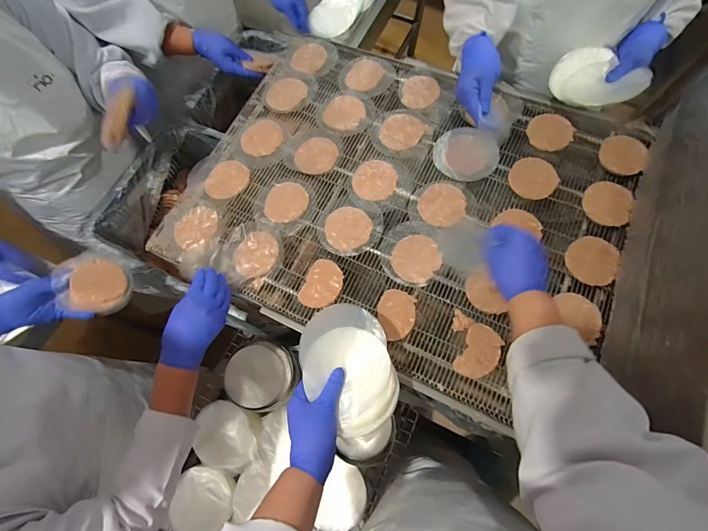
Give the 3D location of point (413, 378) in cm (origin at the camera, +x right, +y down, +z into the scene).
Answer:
(9.4, 17.8, 56.3)

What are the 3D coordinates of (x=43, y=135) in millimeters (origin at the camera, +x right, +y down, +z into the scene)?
(-635, -266, 726)

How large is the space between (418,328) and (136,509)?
0.47m

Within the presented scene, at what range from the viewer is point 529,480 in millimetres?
359

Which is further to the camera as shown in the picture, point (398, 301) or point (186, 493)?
point (186, 493)

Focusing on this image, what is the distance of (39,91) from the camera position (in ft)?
2.26

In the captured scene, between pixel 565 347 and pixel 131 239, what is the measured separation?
0.95m

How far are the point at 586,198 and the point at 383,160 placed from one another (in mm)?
373

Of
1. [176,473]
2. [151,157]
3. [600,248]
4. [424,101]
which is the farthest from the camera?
[151,157]

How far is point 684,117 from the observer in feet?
1.84

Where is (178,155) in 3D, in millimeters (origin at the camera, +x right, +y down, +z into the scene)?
(-475, -297, 961)

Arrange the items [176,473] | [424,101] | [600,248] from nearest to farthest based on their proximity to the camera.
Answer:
[176,473]
[600,248]
[424,101]

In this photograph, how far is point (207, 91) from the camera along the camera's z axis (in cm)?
93.3

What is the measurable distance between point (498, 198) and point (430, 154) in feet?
0.50

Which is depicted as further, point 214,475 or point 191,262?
point 214,475

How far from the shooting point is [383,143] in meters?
0.71

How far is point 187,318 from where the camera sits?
539 millimetres

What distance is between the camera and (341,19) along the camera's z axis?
1126 millimetres

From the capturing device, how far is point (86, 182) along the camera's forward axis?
842 millimetres

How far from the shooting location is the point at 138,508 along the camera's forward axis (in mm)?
475

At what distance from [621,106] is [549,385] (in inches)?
94.43

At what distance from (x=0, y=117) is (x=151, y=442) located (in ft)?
2.19

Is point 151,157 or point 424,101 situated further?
point 151,157
